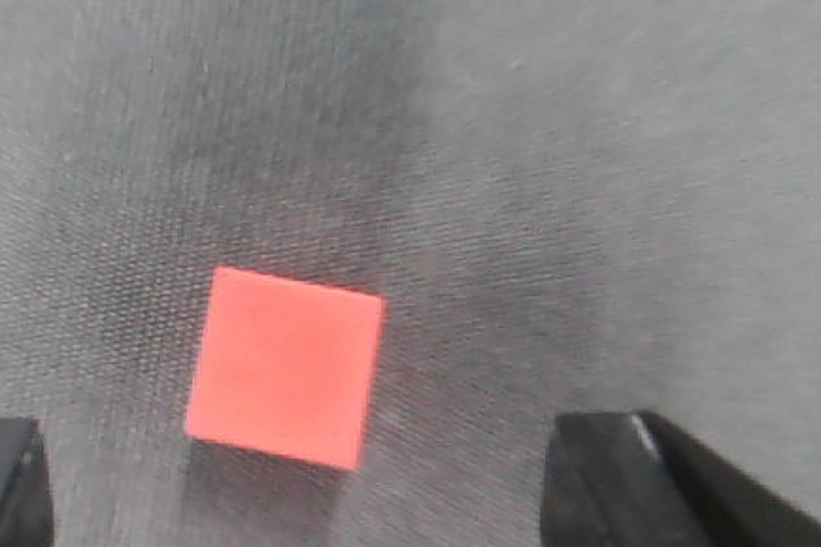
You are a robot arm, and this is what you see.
Would you say the block is wider than 0.8 inches? Yes or no?
Answer:
Yes
